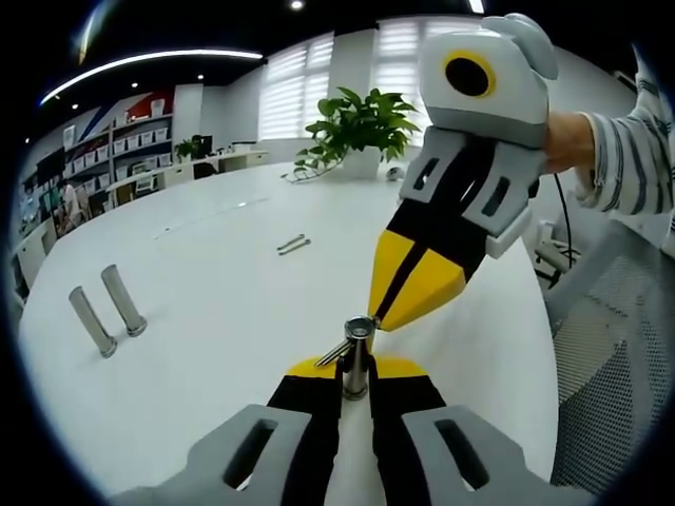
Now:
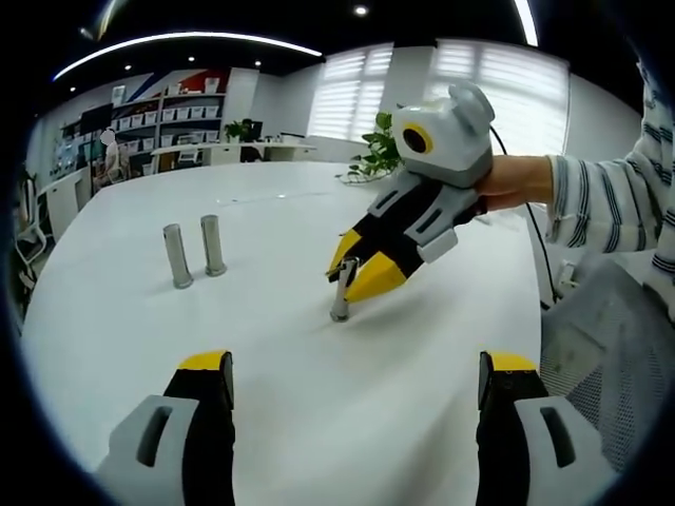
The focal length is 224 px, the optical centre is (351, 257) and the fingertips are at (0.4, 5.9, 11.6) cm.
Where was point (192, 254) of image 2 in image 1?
[106, 314]
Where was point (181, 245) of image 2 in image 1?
[89, 308]
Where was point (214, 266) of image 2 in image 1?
[131, 323]
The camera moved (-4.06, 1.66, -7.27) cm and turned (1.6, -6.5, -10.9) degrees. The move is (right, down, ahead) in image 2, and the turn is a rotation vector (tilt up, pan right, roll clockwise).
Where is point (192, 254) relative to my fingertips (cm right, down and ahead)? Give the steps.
Same point in image 1: (106, 314)
Lens distortion: too large to triangulate
Estimated depth ≈ 23.7 cm
Right of the camera ≈ -20.7 cm
Down from the camera ≈ -0.4 cm
From the fingertips = (right, down, depth) − fingertips = (-20.7, -0.4, 23.7) − (0.4, 5.9, 11.6) = (-21.1, -6.3, 12.1) cm
Between the fingers? no
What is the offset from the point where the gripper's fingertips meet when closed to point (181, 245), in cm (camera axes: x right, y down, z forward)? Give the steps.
Same point in image 1: (89, 308)
Lens distortion: too large to triangulate
Estimated depth ≈ 17.2 cm
Right of the camera ≈ -16.7 cm
Down from the camera ≈ -1.2 cm
From the fingertips = (right, down, depth) − fingertips = (-16.7, -1.2, 17.2) − (0.4, 5.9, 11.6) = (-17.1, -7.1, 5.6) cm
Between the fingers? no
